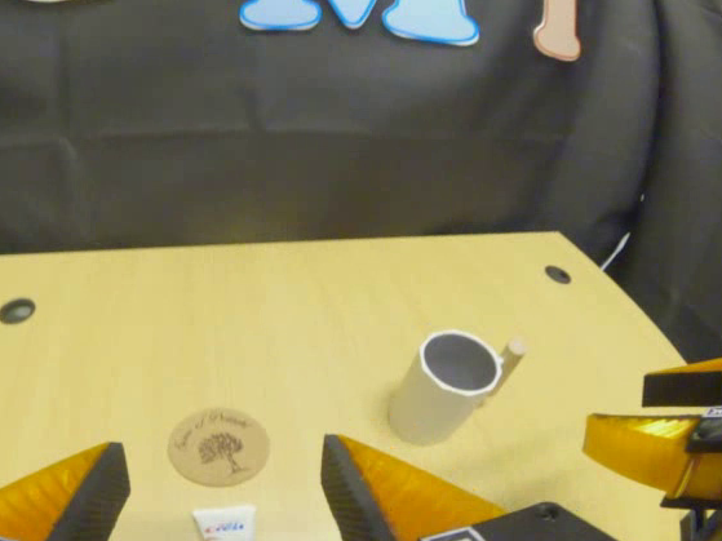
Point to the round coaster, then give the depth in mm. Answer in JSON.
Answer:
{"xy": [218, 444], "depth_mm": 336}

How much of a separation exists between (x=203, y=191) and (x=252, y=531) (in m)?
0.572

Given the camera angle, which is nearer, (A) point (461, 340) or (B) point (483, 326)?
(A) point (461, 340)

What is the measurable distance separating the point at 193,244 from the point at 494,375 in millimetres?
559

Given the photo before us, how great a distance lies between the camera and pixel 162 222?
63.5 centimetres

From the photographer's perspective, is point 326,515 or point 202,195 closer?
point 326,515

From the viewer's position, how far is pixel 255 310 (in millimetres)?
514

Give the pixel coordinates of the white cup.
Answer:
(443, 384)

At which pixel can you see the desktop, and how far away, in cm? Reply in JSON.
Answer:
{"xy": [122, 329], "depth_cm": 42.5}

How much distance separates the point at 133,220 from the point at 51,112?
10.24 inches

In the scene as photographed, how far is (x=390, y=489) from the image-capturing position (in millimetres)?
110

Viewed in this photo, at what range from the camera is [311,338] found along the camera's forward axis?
0.492m

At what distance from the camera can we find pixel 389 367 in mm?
479

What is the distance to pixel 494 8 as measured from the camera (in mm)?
593

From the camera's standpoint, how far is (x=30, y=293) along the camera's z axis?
1.397ft

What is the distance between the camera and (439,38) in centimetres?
60.1

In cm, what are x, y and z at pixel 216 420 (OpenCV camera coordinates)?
(-13.1, 16.9, 35.8)

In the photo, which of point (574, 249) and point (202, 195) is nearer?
point (202, 195)

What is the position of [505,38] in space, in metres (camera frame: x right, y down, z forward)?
(0.322, -0.476, 0.631)
